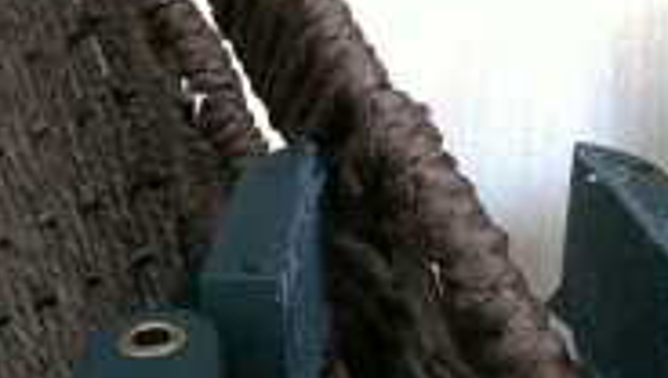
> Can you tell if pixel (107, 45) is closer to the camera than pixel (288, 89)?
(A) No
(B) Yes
A
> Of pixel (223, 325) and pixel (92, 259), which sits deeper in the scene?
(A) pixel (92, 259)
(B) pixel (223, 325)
A
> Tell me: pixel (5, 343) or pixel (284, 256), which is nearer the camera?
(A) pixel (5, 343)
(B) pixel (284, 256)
B
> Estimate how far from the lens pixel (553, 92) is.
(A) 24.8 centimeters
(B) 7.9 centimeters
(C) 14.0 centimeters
A
